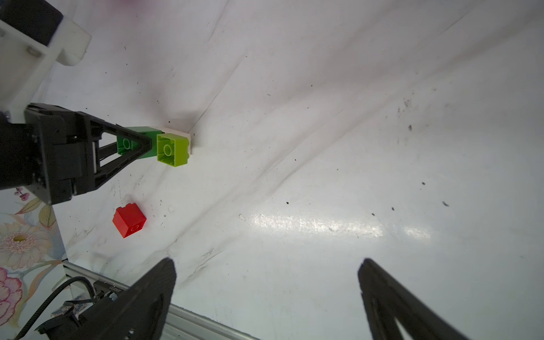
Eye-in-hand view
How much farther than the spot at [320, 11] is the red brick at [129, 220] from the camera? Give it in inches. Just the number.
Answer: 6.3
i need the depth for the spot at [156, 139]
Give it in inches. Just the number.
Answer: 9.1
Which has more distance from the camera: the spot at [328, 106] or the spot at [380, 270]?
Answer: spot at [328, 106]
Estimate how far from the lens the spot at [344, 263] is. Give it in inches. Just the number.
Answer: 8.0
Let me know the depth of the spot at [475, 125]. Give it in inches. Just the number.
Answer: 5.5
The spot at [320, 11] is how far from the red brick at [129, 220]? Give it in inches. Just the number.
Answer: 15.5
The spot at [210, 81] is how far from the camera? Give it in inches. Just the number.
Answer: 9.2
